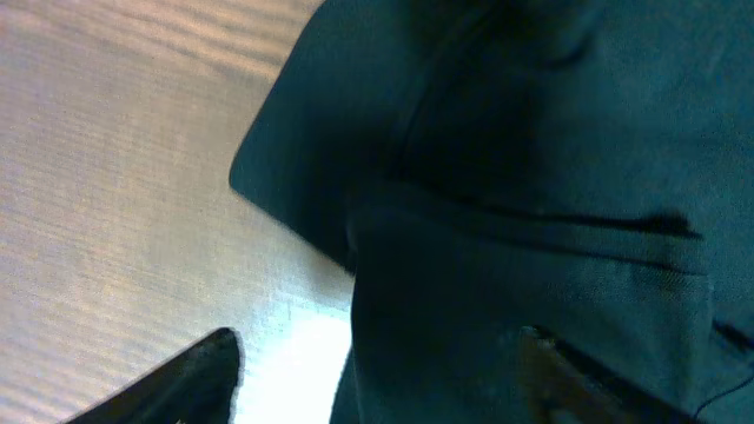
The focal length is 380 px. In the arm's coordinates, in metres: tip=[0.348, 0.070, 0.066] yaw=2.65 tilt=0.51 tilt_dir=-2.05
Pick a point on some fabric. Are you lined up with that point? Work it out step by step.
Fabric: at (554, 113)
Where the gripper would land: (378, 299)
Error right in the image: about 0.078 m
Error up in the image: about 0.083 m
Image right, in the arm's axes = (cos(yaw), sin(yaw)) = (cos(2.65), sin(2.65)) = (-0.882, 0.472)
Image up, in the arm's axes = (-sin(yaw), cos(yaw)) = (-0.472, -0.882)
Move = error right * image right + error up * image up = 0.078 * (-0.882, 0.472) + 0.083 * (-0.472, -0.882) = (-0.108, -0.036) m
Goal = tip + move = (0.348, 0.070) + (-0.108, -0.036) = (0.240, 0.034) m
Length of the move = sqrt((-0.108)^2 + (-0.036)^2) = 0.114 m
Lined up (within 0.02 m)? 0.114 >= 0.02, so no
